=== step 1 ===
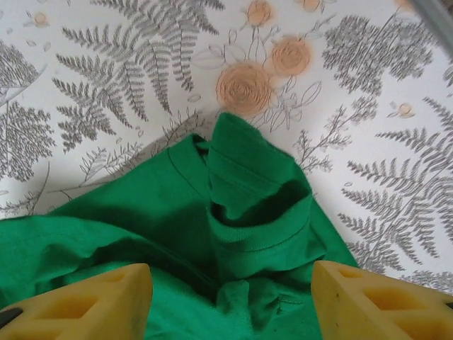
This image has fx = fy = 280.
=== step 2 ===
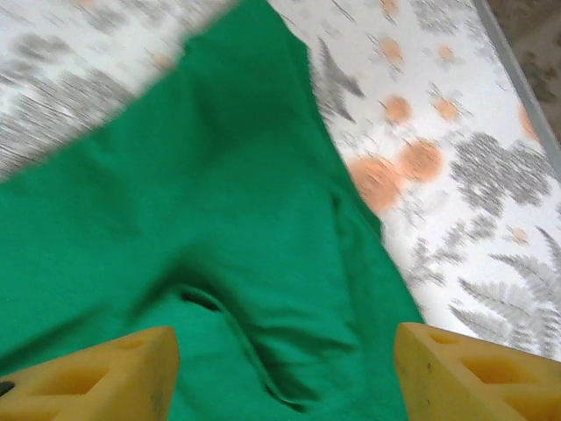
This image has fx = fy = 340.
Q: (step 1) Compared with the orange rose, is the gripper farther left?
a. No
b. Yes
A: b
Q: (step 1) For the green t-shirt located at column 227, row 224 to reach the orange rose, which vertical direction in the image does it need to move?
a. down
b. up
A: b
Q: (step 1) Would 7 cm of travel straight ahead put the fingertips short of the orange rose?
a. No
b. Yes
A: b
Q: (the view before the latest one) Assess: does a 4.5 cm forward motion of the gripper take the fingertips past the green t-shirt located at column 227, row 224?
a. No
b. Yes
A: a
